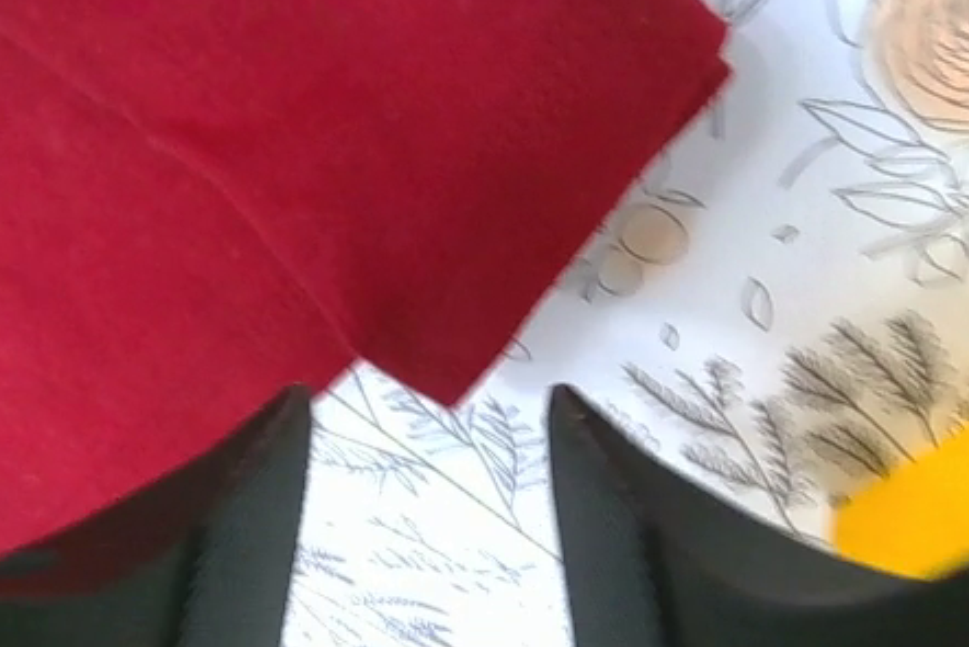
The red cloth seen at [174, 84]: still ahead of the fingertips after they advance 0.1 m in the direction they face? no
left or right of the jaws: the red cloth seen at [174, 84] left
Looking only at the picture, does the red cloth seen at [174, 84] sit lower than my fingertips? no
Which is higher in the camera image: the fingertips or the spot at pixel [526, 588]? the fingertips
